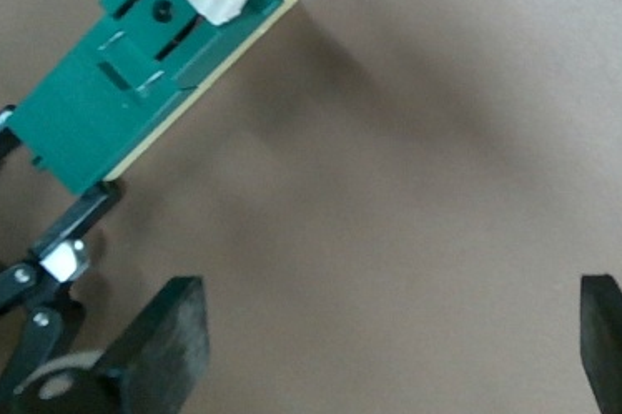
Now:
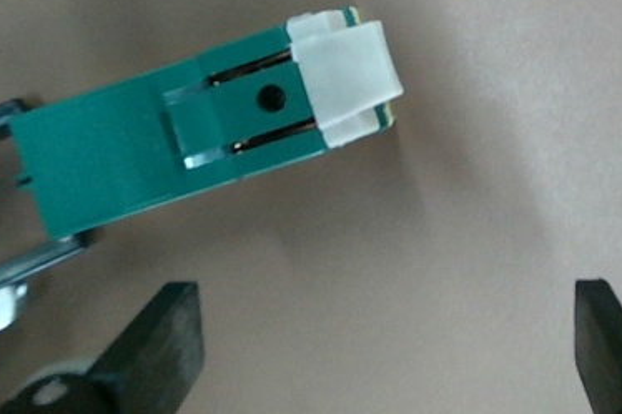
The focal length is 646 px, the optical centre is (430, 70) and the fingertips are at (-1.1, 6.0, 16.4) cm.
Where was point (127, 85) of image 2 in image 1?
[71, 56]
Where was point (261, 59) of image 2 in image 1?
out of view
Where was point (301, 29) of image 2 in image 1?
out of view
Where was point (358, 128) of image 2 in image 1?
out of view
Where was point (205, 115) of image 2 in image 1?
[129, 48]
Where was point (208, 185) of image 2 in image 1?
[163, 103]
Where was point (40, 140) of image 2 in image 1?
[32, 126]
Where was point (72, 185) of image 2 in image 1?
[70, 149]
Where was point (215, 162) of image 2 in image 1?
[155, 82]
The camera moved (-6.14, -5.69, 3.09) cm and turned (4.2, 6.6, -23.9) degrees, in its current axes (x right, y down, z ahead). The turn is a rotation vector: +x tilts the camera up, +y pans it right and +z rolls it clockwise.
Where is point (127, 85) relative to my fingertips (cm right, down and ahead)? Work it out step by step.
Match in image 1: (71, 56)
Lens distortion: small
Without the rotation = (71, 56) rotated by (-4.2, -6.6, 23.9) degrees = (2, -67)
Disparity in y = -67 − 85 = -152 px
Pixels from centre = -67 − 70 = -137 px
Depth = (focal length × move down − pixels from centre × move ahead) ÷ disparity = (646 × (-5.69) − (-137) × 3.09) ÷ (-152) = (-3675.74 − (-423.33)) ÷ (-152) = -3252.41 ÷ (-152) = 21.4 cm
Right of the camera = (x − centre x) × depth ÷ focal length = (127 − 430) × 21.4 ÷ 646 = -10.0 cm
Down from the camera = (y − centre y) × depth ÷ focal length = (85 − 70) × 21.4 ÷ 646 = 0.5 cm
Offset = (right, down, depth) − fingertips = (-10.0, 0.5, 21.4) − (-1.1, 6.0, 16.4) = (-8.9, -5.5, 5.0) cm
Would closing now pinch that exact spot? no
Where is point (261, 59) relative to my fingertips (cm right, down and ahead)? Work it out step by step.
Match in image 1: out of view, so can't triangulate
Depth ≈ 19.6 cm
Right of the camera = (x − centre x) × depth ÷ focal length = (261 − 430) × 19.6 ÷ 646 = -5.1 cm
Down from the camera = (y − centre y) × depth ÷ focal length = (59 − 70) × 19.6 ÷ 646 = -0.3 cm
Offset = (right, down, depth) − fingertips = (-5.1, -0.3, 19.6) − (-1.1, 6.0, 16.4) = (-4.0, -6.3, 3.2) cm
Would closing now pinch that exact spot? no
